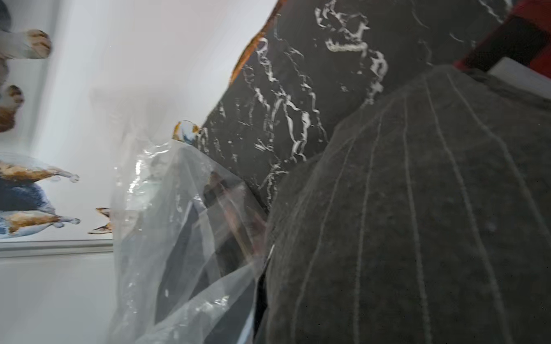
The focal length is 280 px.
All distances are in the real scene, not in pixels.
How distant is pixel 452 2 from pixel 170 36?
393mm

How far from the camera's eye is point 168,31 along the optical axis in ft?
1.437

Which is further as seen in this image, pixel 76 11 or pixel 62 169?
pixel 62 169

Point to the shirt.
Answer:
[467,233]

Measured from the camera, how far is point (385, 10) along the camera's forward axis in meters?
0.276

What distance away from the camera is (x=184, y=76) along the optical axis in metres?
0.511

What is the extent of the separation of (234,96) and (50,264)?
73.2 cm

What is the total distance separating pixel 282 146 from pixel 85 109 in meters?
0.383

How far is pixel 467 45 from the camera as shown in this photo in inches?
8.40

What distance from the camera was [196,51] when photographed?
478mm

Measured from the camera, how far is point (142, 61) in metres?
0.467

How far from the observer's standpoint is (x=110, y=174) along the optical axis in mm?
677

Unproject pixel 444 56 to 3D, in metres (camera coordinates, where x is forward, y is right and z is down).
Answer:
(0.227, 0.147, -0.094)

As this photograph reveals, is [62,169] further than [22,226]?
No

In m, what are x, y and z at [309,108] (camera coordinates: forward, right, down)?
(0.347, 0.044, -0.076)

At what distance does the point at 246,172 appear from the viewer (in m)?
0.439

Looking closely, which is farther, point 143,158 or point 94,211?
point 94,211

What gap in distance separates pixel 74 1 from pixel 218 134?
0.845ft
